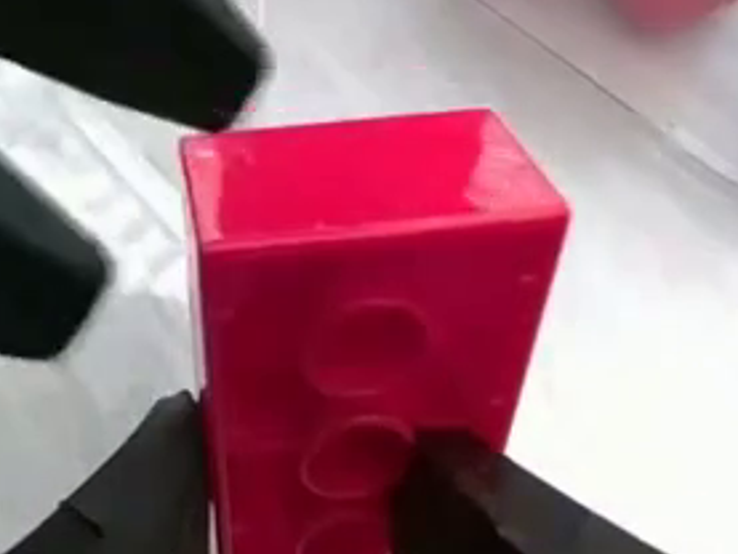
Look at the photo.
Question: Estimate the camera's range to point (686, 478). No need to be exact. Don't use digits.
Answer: twenty-one centimetres

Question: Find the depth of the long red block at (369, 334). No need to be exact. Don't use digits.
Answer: eight centimetres

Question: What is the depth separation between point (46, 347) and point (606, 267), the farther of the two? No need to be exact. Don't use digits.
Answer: sixteen centimetres

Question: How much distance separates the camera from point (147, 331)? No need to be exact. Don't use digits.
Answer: twenty-two centimetres

